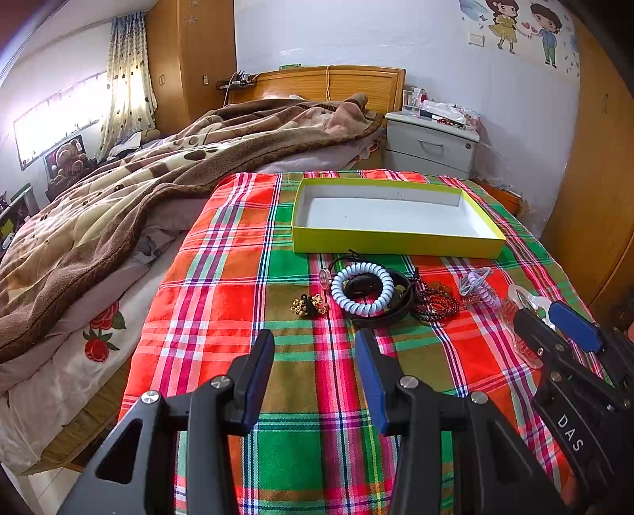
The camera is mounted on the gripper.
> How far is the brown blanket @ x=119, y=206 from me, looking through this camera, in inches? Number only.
19.0
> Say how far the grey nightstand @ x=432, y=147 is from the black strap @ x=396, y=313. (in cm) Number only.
91.6
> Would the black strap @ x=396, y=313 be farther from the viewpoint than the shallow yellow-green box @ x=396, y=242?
no
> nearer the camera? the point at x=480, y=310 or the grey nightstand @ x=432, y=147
point at x=480, y=310
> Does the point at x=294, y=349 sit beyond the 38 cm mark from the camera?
no
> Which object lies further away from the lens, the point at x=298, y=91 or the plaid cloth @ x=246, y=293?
point at x=298, y=91
